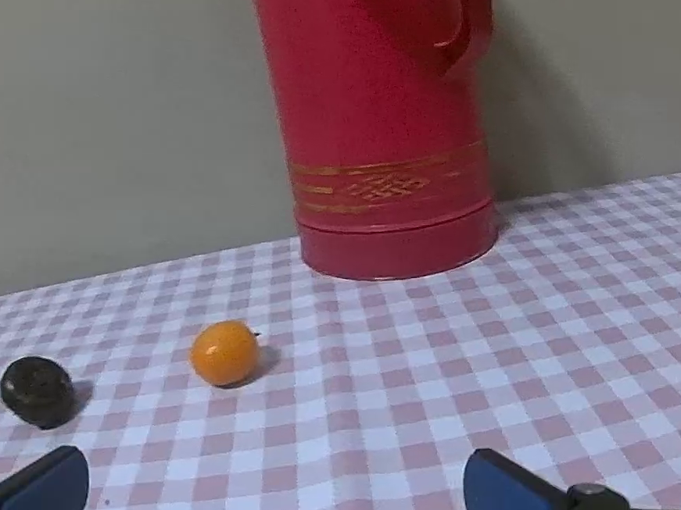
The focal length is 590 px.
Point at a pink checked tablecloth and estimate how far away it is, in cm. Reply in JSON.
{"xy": [604, 378], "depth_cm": 23.6}
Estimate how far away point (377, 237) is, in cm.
36.5
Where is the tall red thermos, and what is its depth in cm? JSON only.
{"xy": [370, 43], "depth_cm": 31.2}
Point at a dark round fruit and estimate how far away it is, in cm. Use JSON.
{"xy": [37, 391], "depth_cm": 28.6}
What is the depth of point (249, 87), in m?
0.46
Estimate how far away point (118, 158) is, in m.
0.49
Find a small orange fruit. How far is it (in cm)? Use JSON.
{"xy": [224, 352], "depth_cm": 28.8}
